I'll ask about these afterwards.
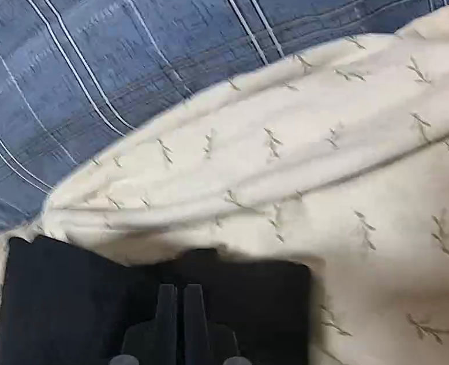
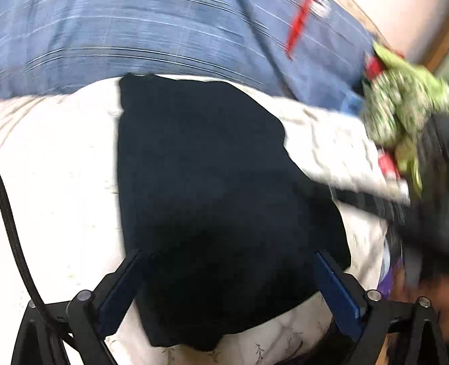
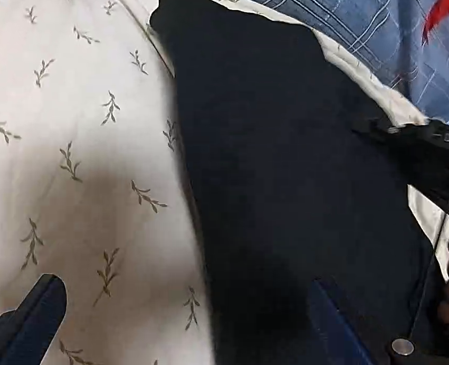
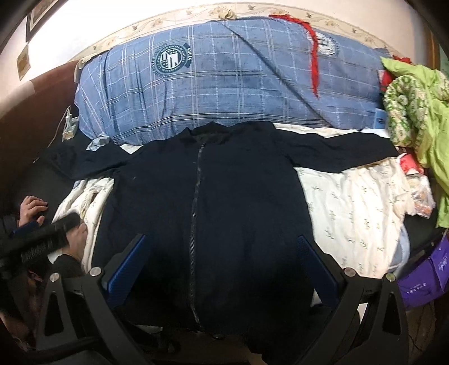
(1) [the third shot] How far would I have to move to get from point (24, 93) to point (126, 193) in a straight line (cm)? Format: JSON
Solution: {"estimate_cm": 9.8}
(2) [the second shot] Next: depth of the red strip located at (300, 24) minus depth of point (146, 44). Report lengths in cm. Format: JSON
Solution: {"estimate_cm": 8.1}
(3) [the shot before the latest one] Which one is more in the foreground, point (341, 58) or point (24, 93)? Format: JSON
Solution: {"estimate": "point (24, 93)"}
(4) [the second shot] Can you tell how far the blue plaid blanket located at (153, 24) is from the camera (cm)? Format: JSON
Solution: {"estimate_cm": 32.1}
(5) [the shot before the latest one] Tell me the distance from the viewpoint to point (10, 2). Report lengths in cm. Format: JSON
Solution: {"estimate_cm": 20.0}
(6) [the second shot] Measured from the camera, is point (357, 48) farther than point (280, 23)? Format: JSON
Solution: {"estimate": true}
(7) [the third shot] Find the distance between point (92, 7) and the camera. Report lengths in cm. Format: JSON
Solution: {"estimate_cm": 25.3}
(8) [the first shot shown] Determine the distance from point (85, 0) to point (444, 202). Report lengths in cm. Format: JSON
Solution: {"estimate_cm": 33.7}
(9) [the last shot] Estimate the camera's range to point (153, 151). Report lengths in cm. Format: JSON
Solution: {"estimate_cm": 51.1}
